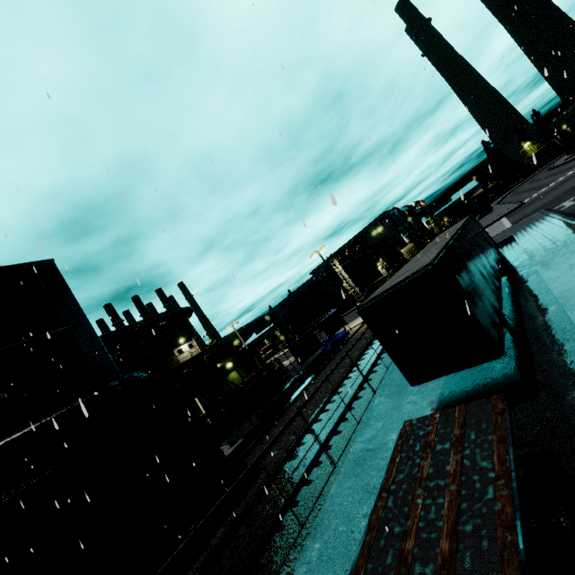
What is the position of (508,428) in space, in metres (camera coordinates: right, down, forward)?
(3.35, 2.14, 4.37)

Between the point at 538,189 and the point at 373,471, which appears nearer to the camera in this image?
the point at 373,471

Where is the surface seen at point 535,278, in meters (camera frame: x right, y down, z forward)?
(11.71, -0.40, 13.60)

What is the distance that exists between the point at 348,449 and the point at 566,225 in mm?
18086

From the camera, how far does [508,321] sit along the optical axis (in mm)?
11391

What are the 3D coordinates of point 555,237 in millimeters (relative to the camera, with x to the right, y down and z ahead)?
(14633, -2721, 15688)

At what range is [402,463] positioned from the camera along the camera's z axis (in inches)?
203

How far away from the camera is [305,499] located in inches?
326

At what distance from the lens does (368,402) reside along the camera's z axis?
11.7 meters

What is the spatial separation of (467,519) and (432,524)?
1.51 ft

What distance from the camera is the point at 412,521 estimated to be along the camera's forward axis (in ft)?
12.9

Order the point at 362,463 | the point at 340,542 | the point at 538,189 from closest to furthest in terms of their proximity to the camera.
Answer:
the point at 340,542 < the point at 362,463 < the point at 538,189

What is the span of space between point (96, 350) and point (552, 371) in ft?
60.8

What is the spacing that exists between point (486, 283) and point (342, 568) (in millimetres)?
9480

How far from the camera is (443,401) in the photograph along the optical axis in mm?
9250

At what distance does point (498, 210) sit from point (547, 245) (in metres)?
44.8

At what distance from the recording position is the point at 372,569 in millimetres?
3695

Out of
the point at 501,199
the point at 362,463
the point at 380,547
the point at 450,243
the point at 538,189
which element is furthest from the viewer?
the point at 501,199

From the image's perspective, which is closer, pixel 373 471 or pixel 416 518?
pixel 416 518

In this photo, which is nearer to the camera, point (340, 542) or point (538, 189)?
point (340, 542)

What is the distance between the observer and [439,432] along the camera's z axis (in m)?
5.27

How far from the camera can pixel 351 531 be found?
21.6 ft

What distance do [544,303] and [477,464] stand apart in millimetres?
9946
